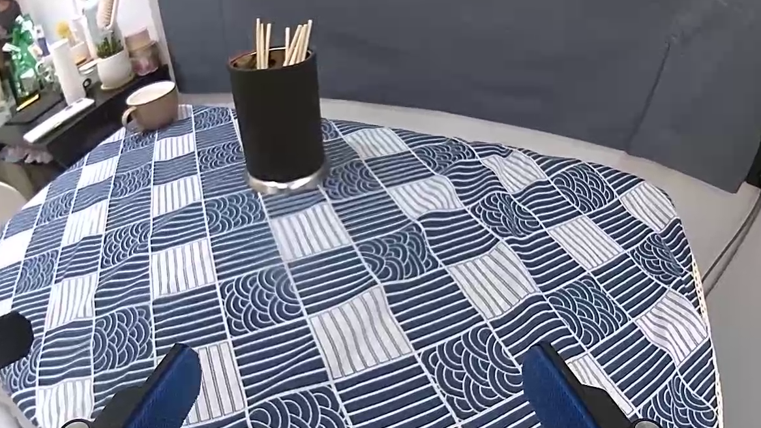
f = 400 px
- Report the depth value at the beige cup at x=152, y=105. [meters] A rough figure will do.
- 0.64 m
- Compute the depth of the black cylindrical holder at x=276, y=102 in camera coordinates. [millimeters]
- 430 mm
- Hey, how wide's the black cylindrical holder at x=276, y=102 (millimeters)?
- 100 mm
